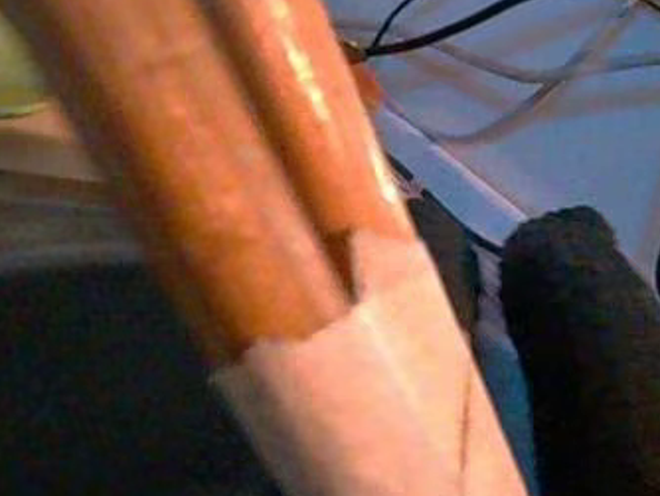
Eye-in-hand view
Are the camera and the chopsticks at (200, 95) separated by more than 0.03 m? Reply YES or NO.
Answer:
YES
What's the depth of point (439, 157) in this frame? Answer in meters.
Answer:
0.557 m
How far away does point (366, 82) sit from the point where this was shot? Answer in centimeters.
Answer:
46.6 cm
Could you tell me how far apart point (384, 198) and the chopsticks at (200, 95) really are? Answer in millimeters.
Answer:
16 mm
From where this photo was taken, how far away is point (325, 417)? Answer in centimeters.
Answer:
6.1 cm
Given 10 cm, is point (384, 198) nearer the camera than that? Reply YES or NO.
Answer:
YES
